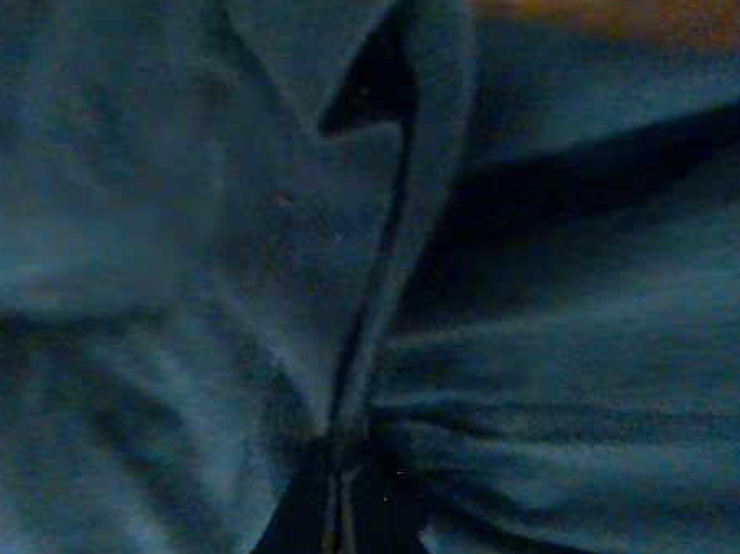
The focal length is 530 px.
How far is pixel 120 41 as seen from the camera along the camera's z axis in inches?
4.10

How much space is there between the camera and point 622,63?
78mm

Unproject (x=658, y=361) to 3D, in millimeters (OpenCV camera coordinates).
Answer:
(48, 14, 90)

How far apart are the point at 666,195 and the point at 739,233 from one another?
1.1 centimetres

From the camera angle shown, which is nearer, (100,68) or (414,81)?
(414,81)

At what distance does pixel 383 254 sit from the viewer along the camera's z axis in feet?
0.326

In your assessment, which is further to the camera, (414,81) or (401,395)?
(401,395)

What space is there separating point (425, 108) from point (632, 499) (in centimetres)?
8.1

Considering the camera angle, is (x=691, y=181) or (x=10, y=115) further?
(x=10, y=115)

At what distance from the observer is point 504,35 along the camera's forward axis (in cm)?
8.1

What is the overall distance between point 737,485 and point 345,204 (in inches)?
3.32

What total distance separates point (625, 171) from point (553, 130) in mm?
13

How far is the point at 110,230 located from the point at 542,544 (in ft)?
0.393

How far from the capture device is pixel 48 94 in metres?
0.117

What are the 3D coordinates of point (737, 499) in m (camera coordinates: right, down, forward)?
(0.064, 0.039, 0.095)

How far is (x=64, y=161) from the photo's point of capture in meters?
0.123

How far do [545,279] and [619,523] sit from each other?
5.3 centimetres

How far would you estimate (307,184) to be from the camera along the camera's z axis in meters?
0.100

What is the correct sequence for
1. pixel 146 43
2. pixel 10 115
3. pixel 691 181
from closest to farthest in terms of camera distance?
pixel 691 181 → pixel 146 43 → pixel 10 115

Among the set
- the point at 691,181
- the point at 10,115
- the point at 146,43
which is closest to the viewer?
the point at 691,181

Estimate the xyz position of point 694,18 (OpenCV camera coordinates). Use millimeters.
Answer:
(45, -36, 75)

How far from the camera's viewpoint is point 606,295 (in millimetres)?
87

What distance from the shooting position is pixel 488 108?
85 millimetres
